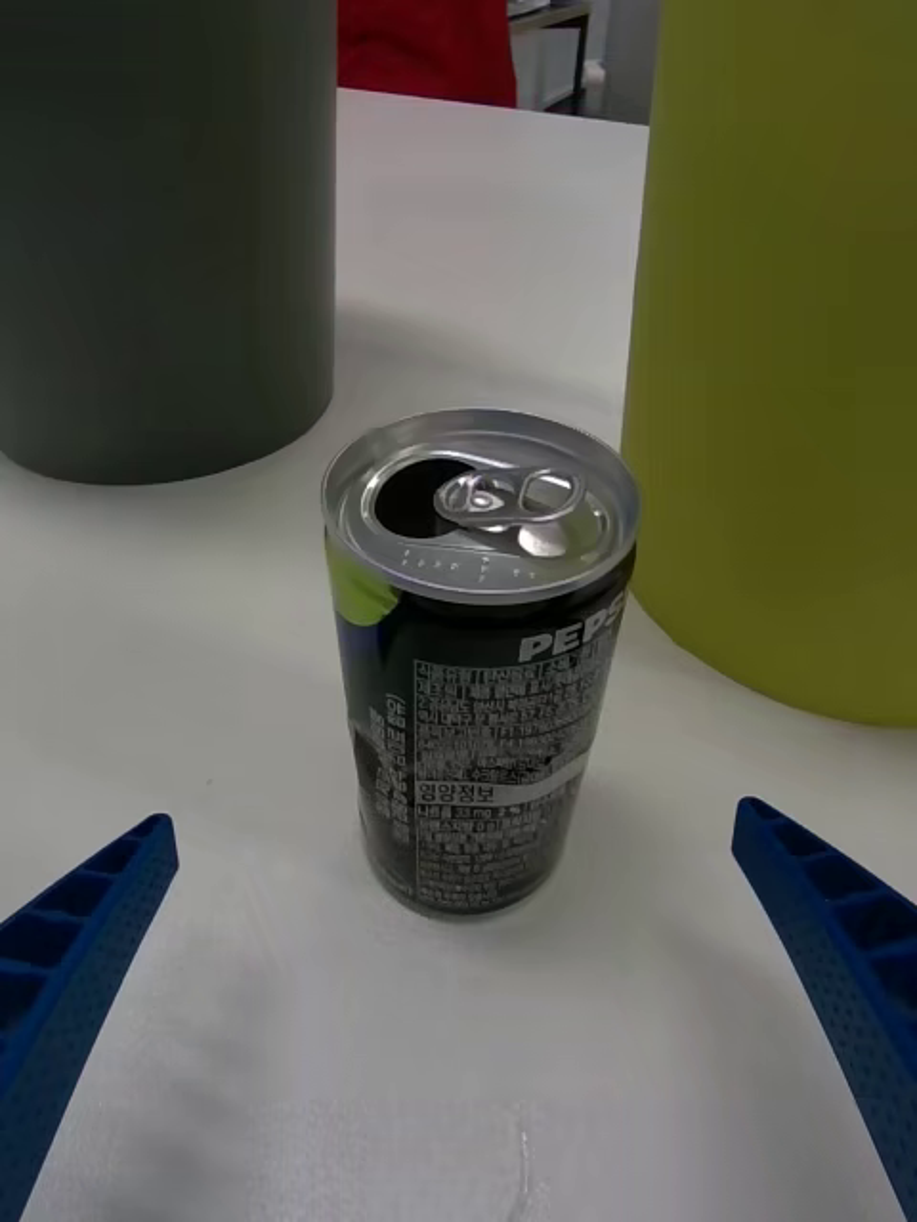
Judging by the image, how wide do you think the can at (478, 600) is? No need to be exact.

Roughly 5cm.

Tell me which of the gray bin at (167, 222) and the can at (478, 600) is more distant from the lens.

The gray bin.

